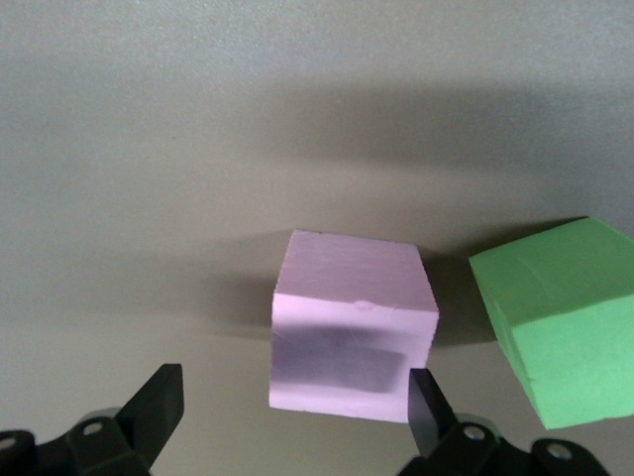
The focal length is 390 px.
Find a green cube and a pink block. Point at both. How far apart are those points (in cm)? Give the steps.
Green cube: at (558, 287), depth ≈ 15.0 cm
Pink block: at (355, 311), depth ≈ 14.3 cm
Difference in the image plane ≈ 8.1 cm
Depth difference = 15.0 - 14.3 = 0.7 cm
Distance = √(difference in the image plane² + depth difference²) = √(8.1² + 0.7²) = 8.1 cm
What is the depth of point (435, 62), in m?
0.158
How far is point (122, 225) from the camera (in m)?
0.196
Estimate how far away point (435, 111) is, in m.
0.166
